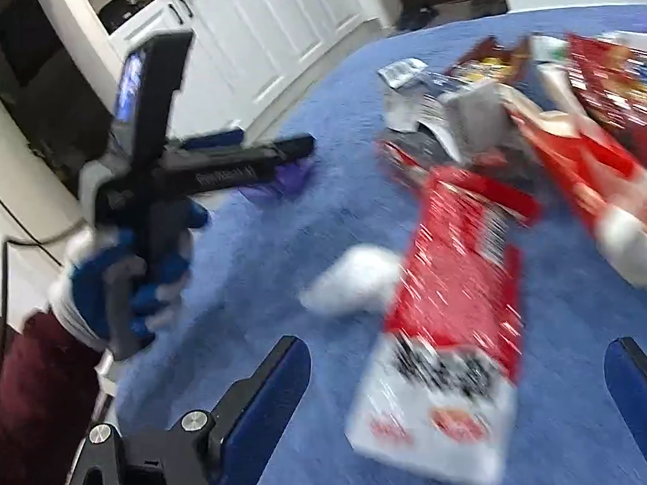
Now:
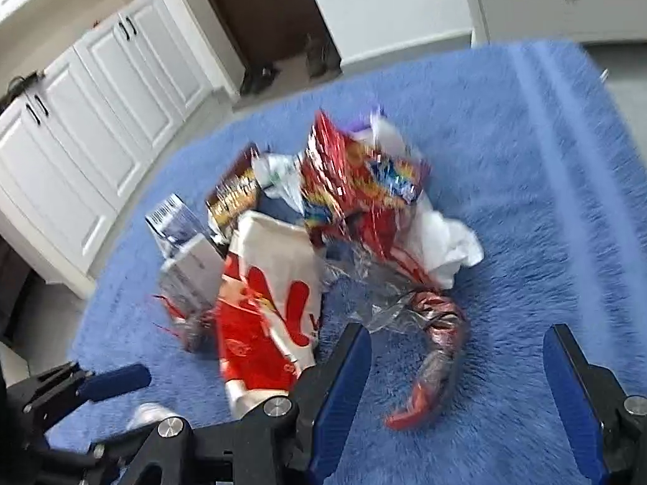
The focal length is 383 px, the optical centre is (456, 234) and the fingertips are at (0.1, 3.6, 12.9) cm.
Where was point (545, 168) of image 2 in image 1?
out of view
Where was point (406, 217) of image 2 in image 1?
out of view
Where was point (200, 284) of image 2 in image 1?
[471, 130]
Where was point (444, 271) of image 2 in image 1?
out of view
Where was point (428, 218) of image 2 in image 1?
out of view
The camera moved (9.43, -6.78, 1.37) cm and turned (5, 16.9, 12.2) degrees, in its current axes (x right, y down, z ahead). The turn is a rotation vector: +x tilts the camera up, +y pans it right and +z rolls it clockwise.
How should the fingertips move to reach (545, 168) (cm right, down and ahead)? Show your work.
Match in image 1: out of view, so can't triangulate
Estimated depth ≈ 23.8 cm
Right of the camera ≈ 5.7 cm
Down from the camera ≈ -4.2 cm
From the fingertips = (right, down, depth) - fingertips = (5.7, -4.2, 23.8) - (0.1, 3.6, 12.9) = (5.6, -7.8, 10.9) cm
If I closed now, would that point be between the fingertips? no
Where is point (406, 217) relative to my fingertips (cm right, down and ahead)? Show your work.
Match in image 1: out of view, so can't triangulate
Estimated depth ≈ 19.2 cm
Right of the camera = (x - centre x) × depth / focal length = (406 - 456) × 19.2 / 383 = -2.5 cm
Down from the camera = (y - centre y) × depth / focal length = (217 - 234) × 19.2 / 383 = -0.9 cm
From the fingertips = (right, down, depth) - fingertips = (-2.5, -0.9, 19.2) - (0.1, 3.6, 12.9) = (-2.6, -4.5, 6.3) cm
If I closed now, would that point be between the fingertips? no
